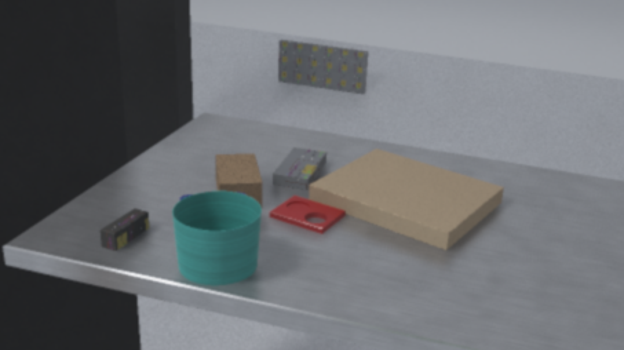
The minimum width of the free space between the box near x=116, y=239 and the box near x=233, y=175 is 104 millimeters.
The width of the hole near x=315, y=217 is 33 millimeters.
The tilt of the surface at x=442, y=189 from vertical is 90°.
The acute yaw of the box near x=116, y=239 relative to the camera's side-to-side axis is 65°.
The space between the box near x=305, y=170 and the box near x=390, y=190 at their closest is 22 millimeters.
